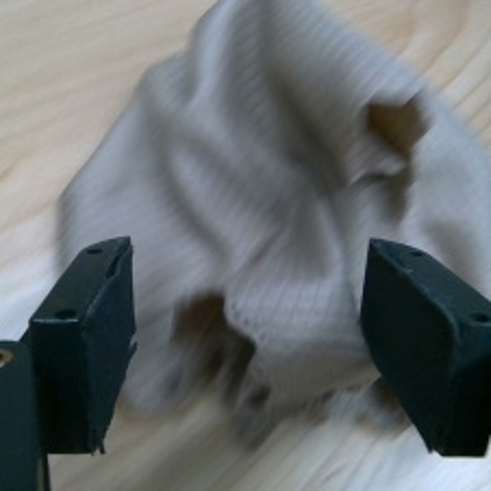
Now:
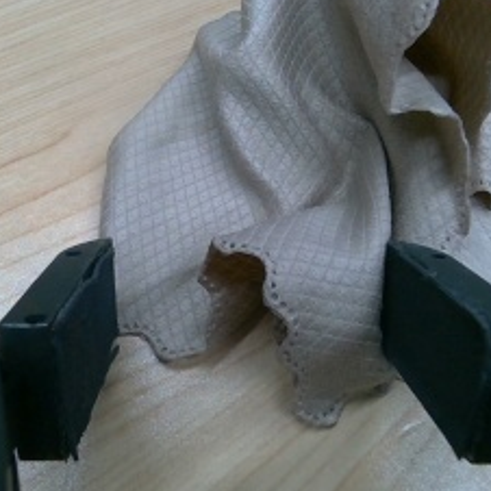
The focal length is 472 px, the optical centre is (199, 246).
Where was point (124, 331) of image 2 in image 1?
hidden
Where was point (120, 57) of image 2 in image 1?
[61, 91]
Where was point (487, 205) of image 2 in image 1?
hidden
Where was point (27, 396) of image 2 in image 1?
on the gripper
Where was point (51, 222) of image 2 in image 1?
out of view
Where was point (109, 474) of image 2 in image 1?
out of view
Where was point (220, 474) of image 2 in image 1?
out of view
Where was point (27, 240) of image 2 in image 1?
out of view
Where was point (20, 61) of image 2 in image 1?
out of view
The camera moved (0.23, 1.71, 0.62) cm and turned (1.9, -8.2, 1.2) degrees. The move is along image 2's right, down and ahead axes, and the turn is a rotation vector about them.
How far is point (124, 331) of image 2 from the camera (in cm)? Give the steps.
Same point in image 1: hidden, so can't triangulate
Depth by eye ≈ 9.4 cm
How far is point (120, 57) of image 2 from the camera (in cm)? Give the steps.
Same point in image 1: (61, 91)
Lens distortion: small
Without the rotation = (61, 91) rotated by (-1.9, 8.2, -1.2) degrees = (130, 115)
Shift in y = 115 - 57 = 58 px
Pixels from centre = 115 - 246 = -131 px
Depth = (focal length · move down - pixels from centre · move ahead) / shift = (472 · 1.71 - (-131) · 0.62) / 58 = (807.12 - (-81.22)) / 58 = 888.34 / 58 = 15.3 cm
